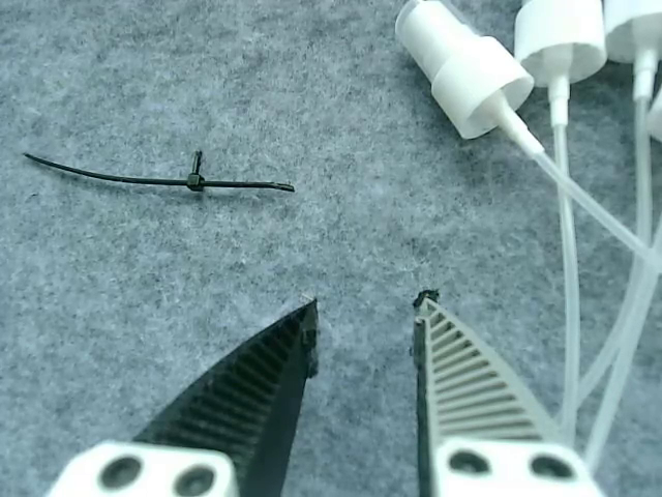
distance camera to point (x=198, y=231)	16 cm.
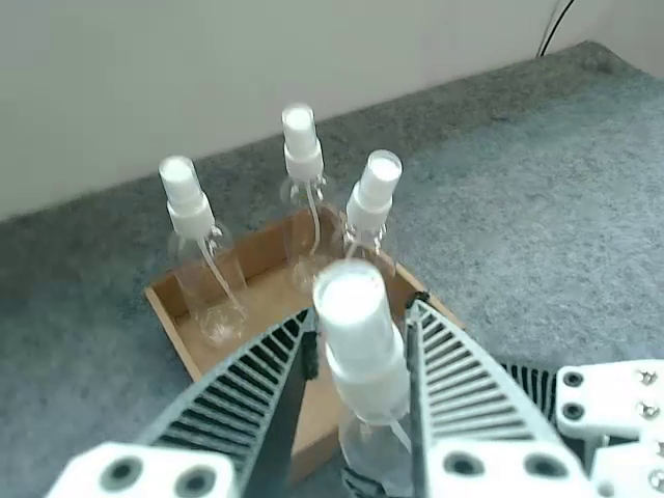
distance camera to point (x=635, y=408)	12 cm.
